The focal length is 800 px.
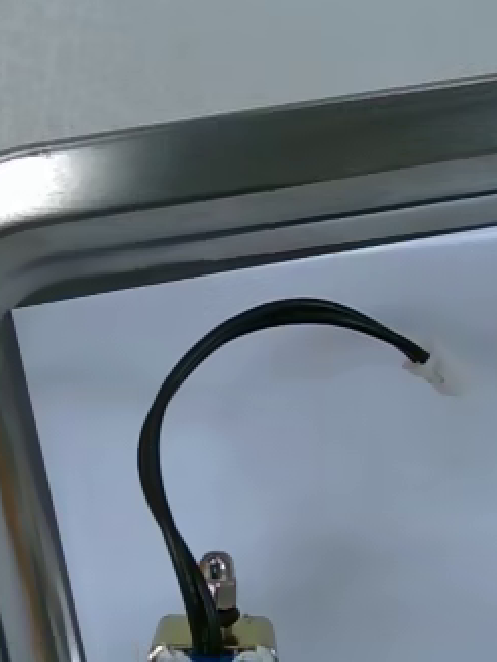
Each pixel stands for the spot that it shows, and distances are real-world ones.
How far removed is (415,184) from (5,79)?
0.247 ft

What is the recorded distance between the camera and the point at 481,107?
0.406 feet

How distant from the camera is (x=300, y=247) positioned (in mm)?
149

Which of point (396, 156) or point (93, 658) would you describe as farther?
point (93, 658)

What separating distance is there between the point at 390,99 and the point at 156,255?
0.05 m

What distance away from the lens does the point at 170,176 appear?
0.388 feet

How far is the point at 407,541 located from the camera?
0.516 feet

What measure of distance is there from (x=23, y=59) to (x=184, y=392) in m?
0.07

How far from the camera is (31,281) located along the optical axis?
13.7cm

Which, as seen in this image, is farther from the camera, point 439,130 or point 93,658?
point 93,658

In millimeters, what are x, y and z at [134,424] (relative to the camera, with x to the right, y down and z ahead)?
(-21, 18, 147)

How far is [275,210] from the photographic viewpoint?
0.13m

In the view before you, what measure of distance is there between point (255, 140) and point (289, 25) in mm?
42

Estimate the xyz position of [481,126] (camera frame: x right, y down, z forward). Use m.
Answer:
(0.036, -0.031, 0.124)

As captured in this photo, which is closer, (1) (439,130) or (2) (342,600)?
(1) (439,130)

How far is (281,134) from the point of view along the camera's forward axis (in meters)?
0.12

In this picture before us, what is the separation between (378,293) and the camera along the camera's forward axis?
0.15 meters

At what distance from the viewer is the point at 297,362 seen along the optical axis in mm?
152

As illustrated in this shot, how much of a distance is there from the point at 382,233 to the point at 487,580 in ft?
0.24

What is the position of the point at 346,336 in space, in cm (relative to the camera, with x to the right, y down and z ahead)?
(1.9, 0.1, 15.3)

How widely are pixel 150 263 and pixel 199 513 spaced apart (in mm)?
49
